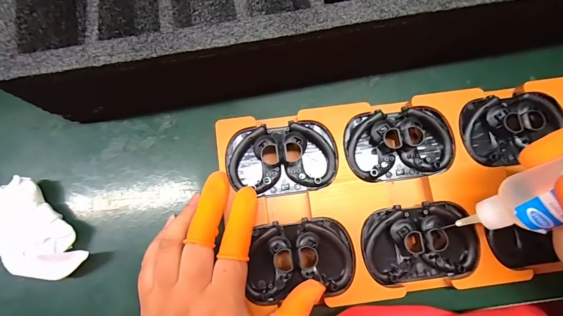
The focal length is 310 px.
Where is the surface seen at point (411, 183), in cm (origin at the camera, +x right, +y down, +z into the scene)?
(11.0, 2.2, 26.3)

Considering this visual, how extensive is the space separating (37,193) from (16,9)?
0.135 metres

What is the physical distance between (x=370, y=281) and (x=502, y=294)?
0.099 metres

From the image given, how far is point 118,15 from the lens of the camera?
0.226m

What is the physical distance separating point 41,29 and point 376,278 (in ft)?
0.994

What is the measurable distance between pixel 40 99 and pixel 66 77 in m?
0.045

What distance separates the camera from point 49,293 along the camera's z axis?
0.797 feet

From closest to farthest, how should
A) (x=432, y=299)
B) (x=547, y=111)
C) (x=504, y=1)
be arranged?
(x=504, y=1) < (x=432, y=299) < (x=547, y=111)

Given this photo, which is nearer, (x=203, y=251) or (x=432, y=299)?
(x=203, y=251)

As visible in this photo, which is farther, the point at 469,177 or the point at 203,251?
the point at 469,177

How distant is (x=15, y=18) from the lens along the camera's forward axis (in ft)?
0.669

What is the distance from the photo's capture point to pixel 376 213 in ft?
0.808

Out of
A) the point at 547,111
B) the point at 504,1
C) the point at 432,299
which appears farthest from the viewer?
the point at 547,111

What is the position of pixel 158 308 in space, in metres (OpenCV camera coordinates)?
(-0.083, 0.101, 0.209)

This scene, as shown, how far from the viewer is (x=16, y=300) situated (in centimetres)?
24.4

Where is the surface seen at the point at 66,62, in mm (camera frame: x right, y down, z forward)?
(-136, -60, 196)

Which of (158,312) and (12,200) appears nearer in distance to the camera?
(158,312)

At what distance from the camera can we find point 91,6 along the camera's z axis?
0.671 ft

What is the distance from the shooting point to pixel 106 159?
26.7 centimetres

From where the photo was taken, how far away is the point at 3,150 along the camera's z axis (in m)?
0.273

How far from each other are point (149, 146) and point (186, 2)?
0.131 metres

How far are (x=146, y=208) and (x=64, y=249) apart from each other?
0.212 feet

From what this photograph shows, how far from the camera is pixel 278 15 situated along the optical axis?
0.203m
